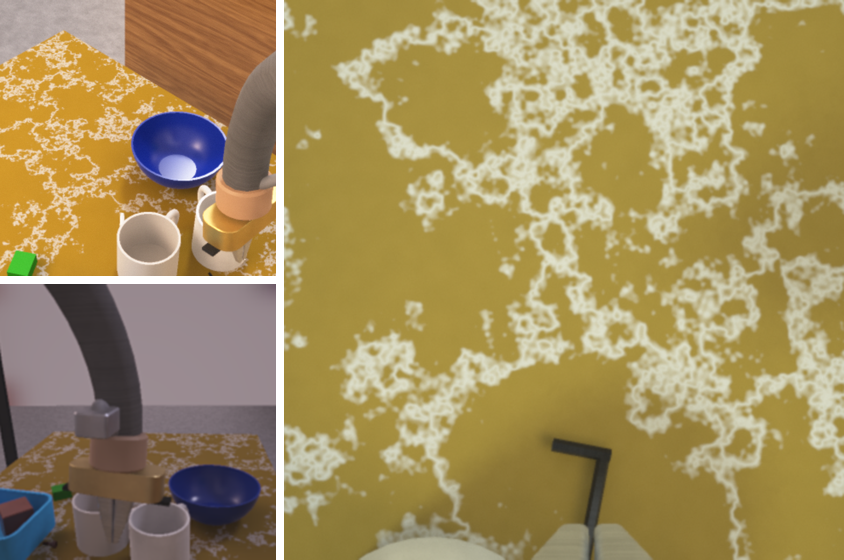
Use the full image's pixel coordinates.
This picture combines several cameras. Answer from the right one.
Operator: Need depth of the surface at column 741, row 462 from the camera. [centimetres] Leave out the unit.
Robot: 23.6
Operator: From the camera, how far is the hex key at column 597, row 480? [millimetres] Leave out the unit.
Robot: 230
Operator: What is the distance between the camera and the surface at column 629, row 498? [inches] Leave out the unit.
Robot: 9.2
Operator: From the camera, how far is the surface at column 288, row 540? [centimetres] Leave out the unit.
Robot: 22.9
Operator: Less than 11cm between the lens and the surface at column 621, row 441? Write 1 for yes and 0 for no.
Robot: 0
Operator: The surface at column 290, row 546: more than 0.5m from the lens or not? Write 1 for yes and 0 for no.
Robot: 0
